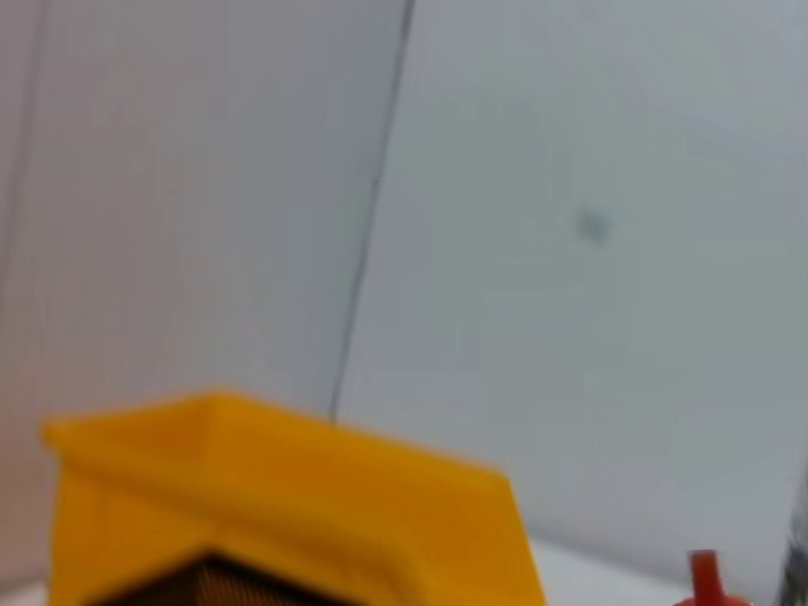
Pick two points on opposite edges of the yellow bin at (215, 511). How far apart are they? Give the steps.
Physical size ≈ 22.0 cm
Opposite edges: (57, 511), (515, 511)
Size in pixels = 515 − 57 = 458 px
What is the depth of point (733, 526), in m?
0.78
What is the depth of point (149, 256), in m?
0.59
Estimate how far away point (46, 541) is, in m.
0.55
